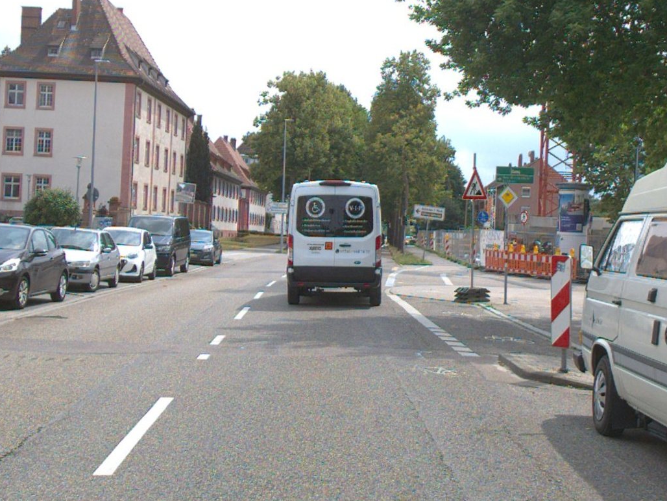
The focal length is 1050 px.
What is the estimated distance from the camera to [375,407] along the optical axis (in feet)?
30.9

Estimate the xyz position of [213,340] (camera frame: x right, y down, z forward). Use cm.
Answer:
(-170, 121, 1491)

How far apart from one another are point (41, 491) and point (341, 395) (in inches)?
165

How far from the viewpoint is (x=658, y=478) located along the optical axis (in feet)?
23.2

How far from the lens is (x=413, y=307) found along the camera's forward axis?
22.2 meters

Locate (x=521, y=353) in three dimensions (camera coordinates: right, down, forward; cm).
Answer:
(241, 125, 1343)

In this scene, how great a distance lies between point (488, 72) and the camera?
1924cm

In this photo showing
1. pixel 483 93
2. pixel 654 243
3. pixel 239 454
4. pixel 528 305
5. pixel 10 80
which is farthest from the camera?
pixel 10 80

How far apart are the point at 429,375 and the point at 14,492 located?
6.09m

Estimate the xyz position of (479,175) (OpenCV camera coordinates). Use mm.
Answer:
(3672, -1788, 26243)

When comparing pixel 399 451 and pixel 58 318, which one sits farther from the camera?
pixel 58 318

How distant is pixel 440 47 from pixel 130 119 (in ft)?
201

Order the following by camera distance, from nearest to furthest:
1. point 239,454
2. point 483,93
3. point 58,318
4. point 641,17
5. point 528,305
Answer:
point 239,454, point 58,318, point 641,17, point 483,93, point 528,305

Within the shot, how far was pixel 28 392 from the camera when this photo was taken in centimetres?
985

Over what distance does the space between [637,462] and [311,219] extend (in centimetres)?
1396

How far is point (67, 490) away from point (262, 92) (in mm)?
72475

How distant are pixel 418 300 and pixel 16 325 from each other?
37.1ft

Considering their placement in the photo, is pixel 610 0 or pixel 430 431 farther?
pixel 610 0

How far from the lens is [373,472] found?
22.4 feet

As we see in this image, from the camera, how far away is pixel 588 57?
20275 millimetres

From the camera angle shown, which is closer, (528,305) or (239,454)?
(239,454)

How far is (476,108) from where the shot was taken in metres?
21.6

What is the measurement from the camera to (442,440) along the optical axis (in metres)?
7.96
